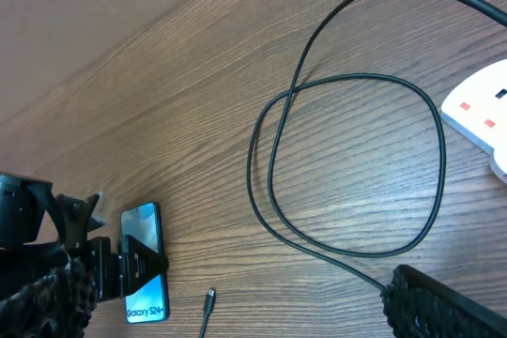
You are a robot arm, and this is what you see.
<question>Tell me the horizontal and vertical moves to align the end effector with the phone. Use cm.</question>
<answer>left: 12.8; down: 26.2</answer>
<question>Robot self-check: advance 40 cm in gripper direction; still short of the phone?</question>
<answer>No</answer>
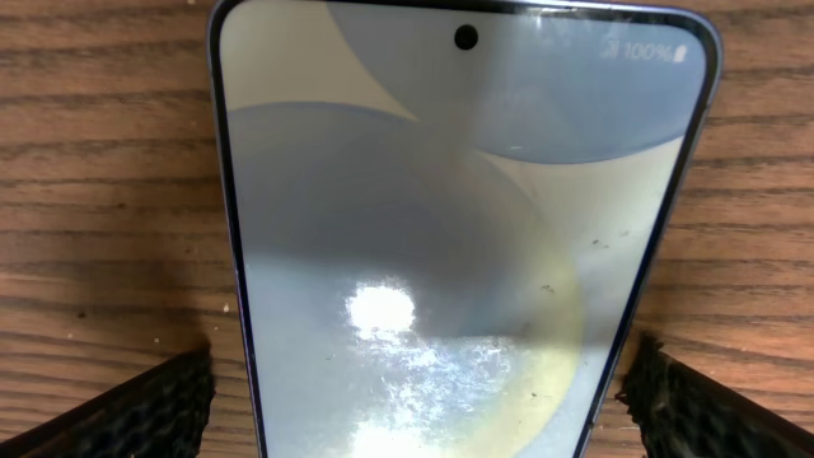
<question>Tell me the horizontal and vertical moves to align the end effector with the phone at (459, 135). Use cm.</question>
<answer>right: 0.9; up: 5.7</answer>
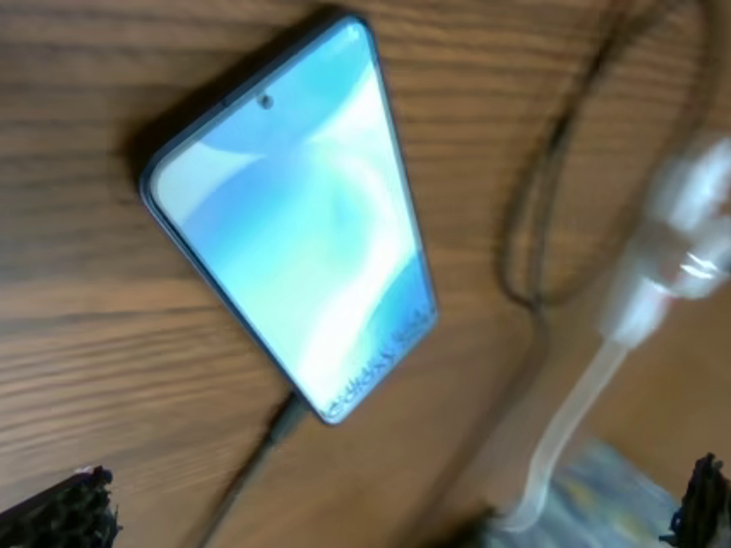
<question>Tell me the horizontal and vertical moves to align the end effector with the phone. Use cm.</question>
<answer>left: 2.9; up: 3.4</answer>
